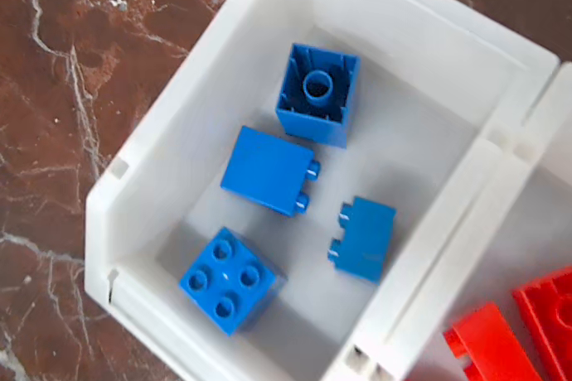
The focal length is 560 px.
If a wiper moved leftward across the whole photo, which would it pass later, the blue brick at (229, 282) or the blue lego at (322, 72)? Return JSON.
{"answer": "the blue brick"}

If the photo were read like a map with north at the top, which of the blue brick at (229, 282) or the blue lego at (322, 72) would be further north? Return JSON.
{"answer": "the blue lego"}

Along the camera's left-right direction, which way would the blue brick at (229, 282) have to move to get farther from the blue lego at (322, 72): left or right? Return JSON.
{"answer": "left"}

